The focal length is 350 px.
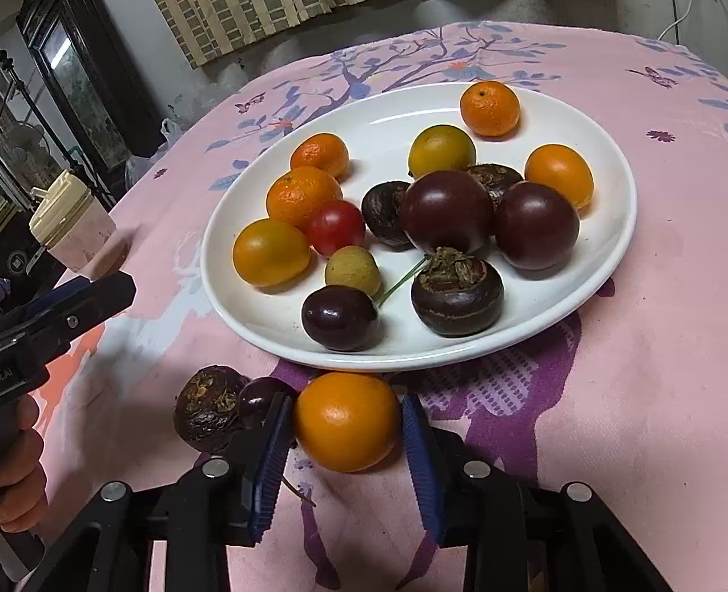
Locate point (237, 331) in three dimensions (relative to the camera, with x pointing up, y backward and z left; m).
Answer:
(-0.015, -0.142, 0.054)

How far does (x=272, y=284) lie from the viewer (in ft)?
0.596

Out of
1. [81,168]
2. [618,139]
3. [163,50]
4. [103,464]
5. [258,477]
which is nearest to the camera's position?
[258,477]

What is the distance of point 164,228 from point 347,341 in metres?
0.289

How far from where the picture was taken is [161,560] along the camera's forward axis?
0.112 metres

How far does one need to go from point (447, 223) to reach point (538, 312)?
5.2 cm

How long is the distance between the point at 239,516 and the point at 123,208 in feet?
1.699

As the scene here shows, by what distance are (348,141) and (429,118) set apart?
6.9 centimetres

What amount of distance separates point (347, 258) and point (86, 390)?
0.778 feet

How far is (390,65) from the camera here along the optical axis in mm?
418

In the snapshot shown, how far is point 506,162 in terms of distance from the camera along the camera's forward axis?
0.205 metres

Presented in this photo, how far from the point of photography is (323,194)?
191 millimetres

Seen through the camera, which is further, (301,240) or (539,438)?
(301,240)

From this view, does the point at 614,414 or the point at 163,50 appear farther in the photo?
the point at 163,50

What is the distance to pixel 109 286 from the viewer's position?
0.431 ft

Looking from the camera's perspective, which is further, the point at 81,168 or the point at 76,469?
the point at 81,168

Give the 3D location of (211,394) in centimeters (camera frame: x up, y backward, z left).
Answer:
(-4.4, -14.3, 6.8)

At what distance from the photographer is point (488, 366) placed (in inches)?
5.26

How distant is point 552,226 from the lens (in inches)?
4.84

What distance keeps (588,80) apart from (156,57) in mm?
1607

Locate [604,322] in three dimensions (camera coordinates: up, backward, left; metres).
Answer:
(-0.010, -0.127, -0.105)

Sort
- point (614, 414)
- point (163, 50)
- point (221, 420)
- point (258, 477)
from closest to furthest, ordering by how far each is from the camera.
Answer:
point (258, 477) < point (614, 414) < point (221, 420) < point (163, 50)

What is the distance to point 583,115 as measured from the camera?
0.553 ft
